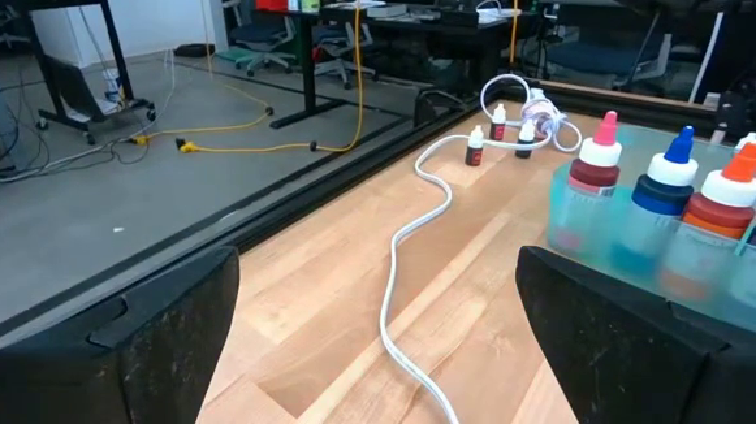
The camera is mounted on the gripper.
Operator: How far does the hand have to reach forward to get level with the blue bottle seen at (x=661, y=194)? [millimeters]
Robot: 184 mm.
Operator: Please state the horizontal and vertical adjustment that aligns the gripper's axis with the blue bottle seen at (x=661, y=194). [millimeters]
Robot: Right by 216 mm; down by 46 mm.
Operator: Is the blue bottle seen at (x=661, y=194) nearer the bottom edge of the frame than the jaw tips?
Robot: No.
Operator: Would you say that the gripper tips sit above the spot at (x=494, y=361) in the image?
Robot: Yes.
